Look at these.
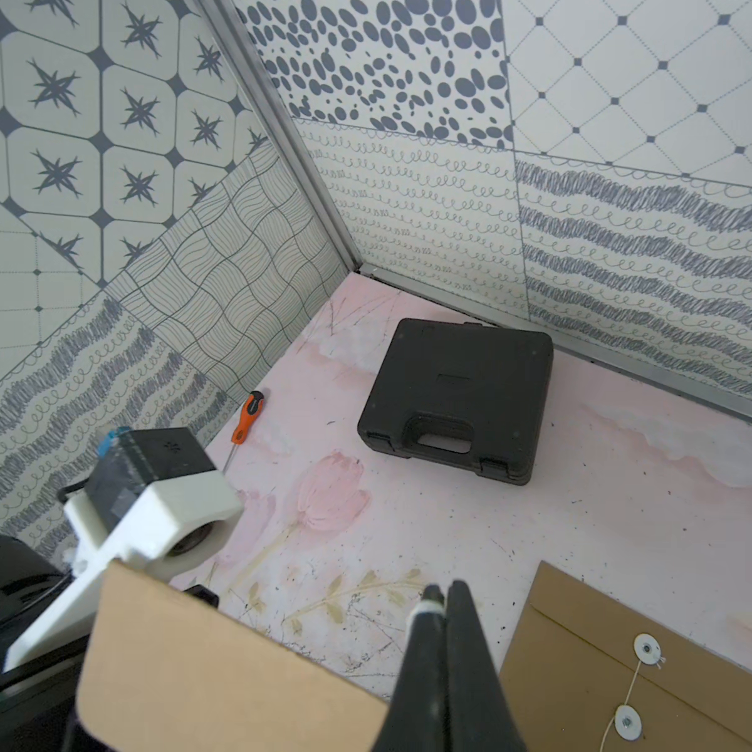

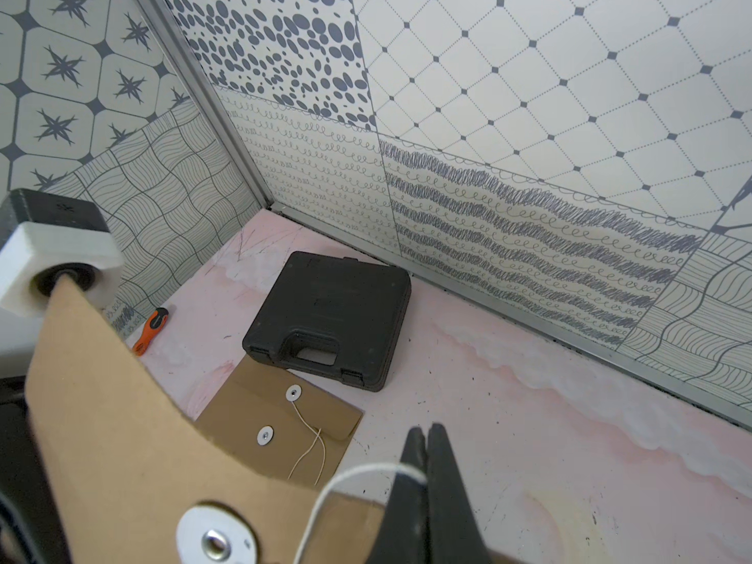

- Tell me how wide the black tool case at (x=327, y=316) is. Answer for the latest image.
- 23.6 centimeters
